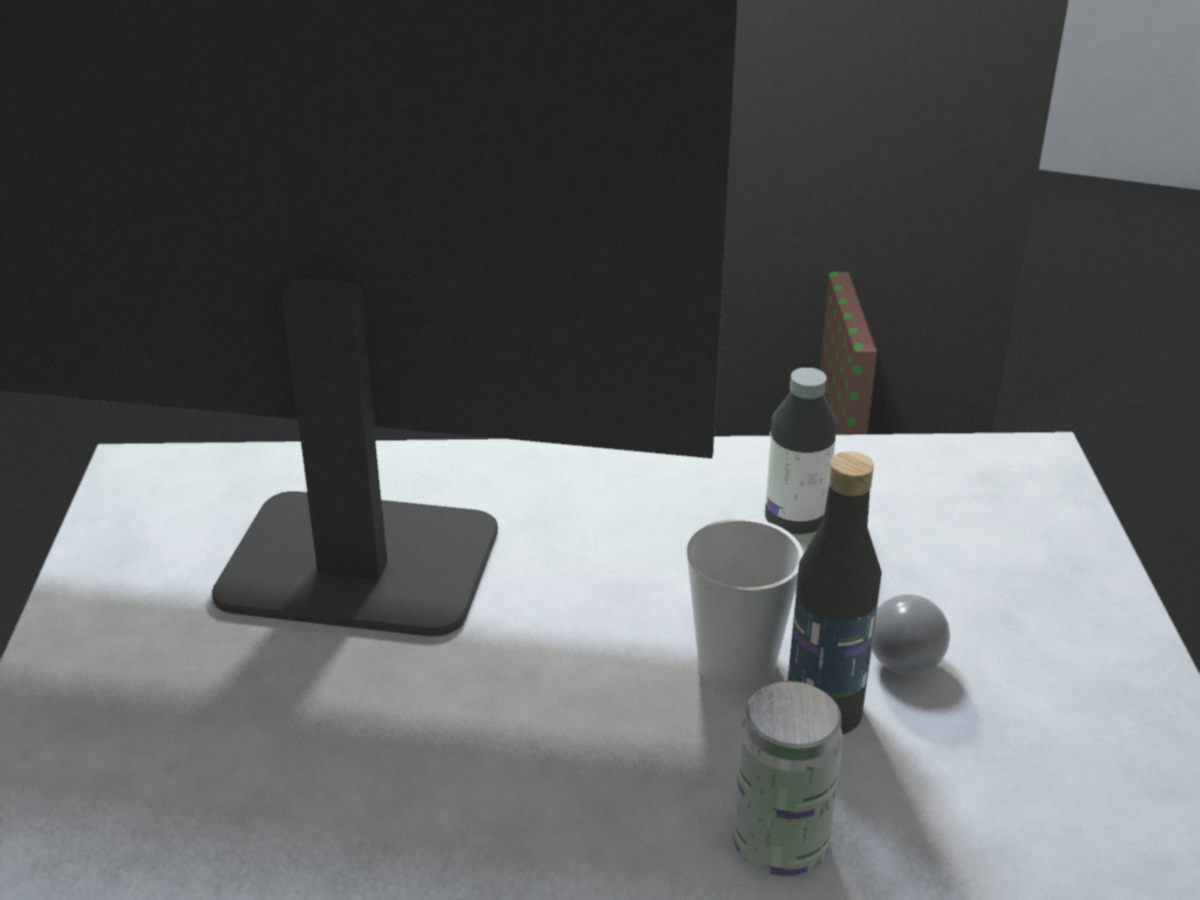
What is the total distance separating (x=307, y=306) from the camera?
1.14m

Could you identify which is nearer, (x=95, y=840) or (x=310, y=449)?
(x=95, y=840)

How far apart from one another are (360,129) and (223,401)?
11.09 inches

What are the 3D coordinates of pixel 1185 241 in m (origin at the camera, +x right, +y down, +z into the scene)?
(1.417, -0.505, 3.641)

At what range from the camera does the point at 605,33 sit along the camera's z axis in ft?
3.32

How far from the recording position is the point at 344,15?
3.399 feet

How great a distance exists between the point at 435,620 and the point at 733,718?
0.26 m

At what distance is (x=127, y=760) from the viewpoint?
1.12 m

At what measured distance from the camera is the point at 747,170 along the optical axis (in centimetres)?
255.1

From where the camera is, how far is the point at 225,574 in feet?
4.22

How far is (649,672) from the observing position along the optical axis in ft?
3.94

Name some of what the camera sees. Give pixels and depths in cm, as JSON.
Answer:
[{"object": "cup", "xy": [741, 614], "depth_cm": 112.5}, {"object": "bottle", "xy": [800, 455], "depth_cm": 130.5}]

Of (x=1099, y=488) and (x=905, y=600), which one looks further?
(x=1099, y=488)

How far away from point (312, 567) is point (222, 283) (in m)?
0.27

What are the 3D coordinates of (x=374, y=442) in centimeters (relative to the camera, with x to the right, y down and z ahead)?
(-18.4, -0.6, 122.7)

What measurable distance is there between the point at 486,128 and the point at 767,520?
480 millimetres

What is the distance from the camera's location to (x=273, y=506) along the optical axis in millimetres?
1369

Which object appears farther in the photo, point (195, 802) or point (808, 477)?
point (808, 477)
